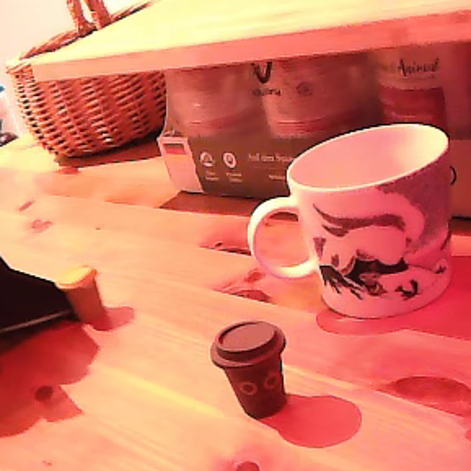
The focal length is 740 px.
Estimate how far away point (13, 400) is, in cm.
46.6
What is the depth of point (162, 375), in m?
0.438
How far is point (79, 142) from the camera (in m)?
0.863
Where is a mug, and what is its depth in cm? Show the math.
Location: (369, 201)
Endpoints: (250, 220), (448, 220)
Apparent size = 448 − 250 = 198 px
Real size ≈ 10.7 cm
Depth = focal length × real size ÷ apparent size = 740 × 10.7 ÷ 198 = 40.0 cm
